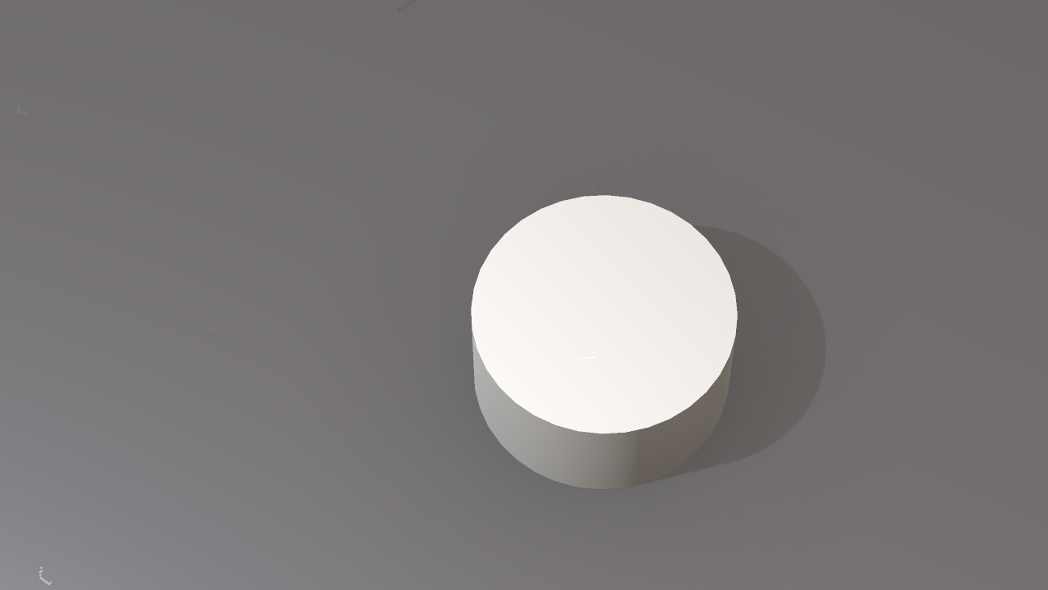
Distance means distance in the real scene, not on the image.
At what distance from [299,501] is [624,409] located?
7.1cm

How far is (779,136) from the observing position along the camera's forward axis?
62.0 centimetres

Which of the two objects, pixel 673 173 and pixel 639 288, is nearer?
pixel 639 288

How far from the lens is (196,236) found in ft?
2.001

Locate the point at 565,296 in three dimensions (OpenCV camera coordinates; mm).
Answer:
(8, 0, 572)

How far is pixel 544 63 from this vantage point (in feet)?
2.063

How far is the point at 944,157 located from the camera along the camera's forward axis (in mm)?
618

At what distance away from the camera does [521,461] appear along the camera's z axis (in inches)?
23.03

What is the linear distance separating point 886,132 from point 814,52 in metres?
0.025

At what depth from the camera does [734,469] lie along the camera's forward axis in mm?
585

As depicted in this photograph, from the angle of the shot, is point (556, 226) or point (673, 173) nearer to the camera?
point (556, 226)

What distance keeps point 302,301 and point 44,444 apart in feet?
0.199

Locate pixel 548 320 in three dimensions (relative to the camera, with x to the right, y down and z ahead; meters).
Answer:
(0.005, 0.005, 0.570)

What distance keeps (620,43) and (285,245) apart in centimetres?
8.7

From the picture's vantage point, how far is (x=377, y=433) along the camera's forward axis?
0.589 meters

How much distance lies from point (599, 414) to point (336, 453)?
0.196ft

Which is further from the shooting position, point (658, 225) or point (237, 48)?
point (237, 48)

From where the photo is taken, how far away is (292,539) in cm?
57.9

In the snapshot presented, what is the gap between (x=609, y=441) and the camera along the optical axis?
562 millimetres

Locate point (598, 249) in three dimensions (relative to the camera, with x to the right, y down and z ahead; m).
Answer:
(0.015, -0.009, 0.577)
